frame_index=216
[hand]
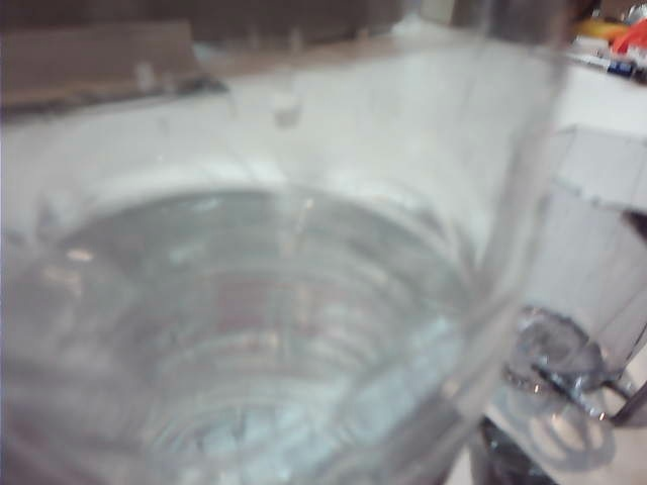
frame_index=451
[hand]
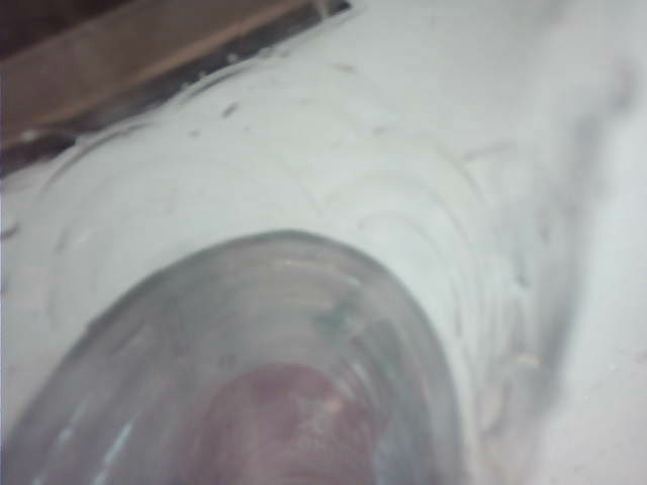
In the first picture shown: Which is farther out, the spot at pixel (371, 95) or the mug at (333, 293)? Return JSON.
{"estimate": "spot at pixel (371, 95)"}
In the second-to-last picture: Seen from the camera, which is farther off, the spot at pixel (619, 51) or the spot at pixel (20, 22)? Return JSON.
{"estimate": "spot at pixel (619, 51)"}
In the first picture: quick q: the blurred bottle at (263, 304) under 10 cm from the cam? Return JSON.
{"estimate": false}
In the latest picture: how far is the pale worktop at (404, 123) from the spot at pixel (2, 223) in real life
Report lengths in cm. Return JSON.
{"estimate_cm": 31.4}
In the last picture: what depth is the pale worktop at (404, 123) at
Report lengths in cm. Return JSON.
{"estimate_cm": 32.4}
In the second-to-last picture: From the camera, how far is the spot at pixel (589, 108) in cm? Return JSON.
{"estimate_cm": 57.2}
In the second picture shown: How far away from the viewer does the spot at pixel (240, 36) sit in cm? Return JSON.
{"estimate_cm": 46.3}
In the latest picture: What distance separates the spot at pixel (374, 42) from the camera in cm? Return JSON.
{"estimate_cm": 38.6}
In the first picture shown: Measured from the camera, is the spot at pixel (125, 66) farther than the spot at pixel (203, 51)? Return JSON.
{"estimate": false}
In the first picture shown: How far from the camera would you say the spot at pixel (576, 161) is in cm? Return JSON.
{"estimate_cm": 21.1}
